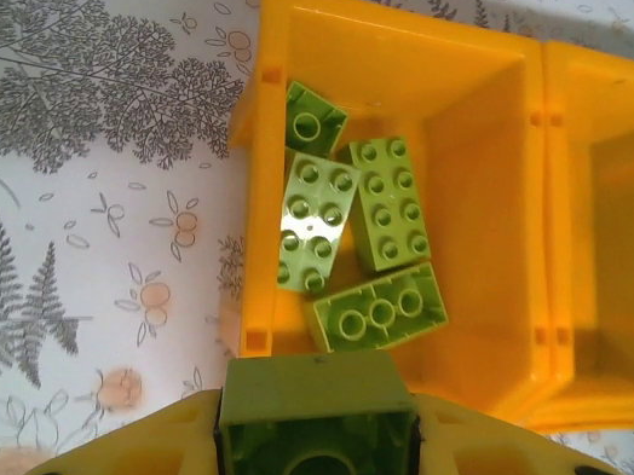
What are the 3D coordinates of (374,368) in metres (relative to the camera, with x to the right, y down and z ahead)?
(0.010, 0.024, 0.086)

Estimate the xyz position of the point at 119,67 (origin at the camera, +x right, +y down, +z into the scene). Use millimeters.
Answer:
(-93, -80, 220)

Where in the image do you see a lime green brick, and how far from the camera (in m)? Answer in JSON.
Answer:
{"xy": [318, 421], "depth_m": 0.075}

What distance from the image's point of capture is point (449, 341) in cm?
23.3

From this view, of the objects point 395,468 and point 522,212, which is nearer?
point 395,468

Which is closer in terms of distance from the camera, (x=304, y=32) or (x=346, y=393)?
(x=346, y=393)

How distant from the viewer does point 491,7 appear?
0.292 m

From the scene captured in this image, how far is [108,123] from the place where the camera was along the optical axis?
0.216 metres

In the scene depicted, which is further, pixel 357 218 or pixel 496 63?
pixel 357 218

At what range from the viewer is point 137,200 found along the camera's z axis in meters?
0.217

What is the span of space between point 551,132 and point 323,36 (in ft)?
0.330

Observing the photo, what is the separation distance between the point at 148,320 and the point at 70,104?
0.344 ft

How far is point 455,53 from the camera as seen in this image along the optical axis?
0.632ft

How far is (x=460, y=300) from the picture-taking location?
0.228 meters

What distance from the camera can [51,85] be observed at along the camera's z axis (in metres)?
0.210

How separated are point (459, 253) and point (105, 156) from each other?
0.173 metres

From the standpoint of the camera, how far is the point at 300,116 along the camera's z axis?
0.719 ft

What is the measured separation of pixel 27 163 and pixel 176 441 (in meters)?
0.182
